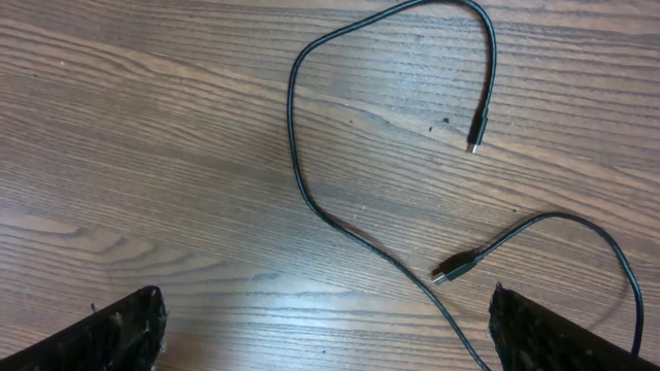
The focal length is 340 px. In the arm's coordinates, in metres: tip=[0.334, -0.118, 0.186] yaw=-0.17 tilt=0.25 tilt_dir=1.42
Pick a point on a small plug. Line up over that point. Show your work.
Small plug: at (457, 266)
Spot straight below the gripper: (331, 180)
Error right in the picture ≈ 0.113 m
Error up in the picture ≈ -0.075 m
Picture right, in the arm's axes = (cos(yaw), sin(yaw)) = (cos(-0.17), sin(-0.17)) = (0.986, -0.169)
Picture up, in the arm's axes = (-sin(yaw), cos(yaw)) = (0.169, 0.986)
Move = error right × picture right + error up × picture up = 0.113 × (0.986, -0.169) + (-0.075) × (0.169, 0.986) = (0.099, -0.093) m
Goal = tip + move = (0.334, -0.118) + (0.099, -0.093) = (0.433, -0.211) m
Length of the move = √(0.099² + (-0.093)²) = 0.136 m
Lined up to begin with (within 0.02 m)? 0.136 ≥ 0.02, so no
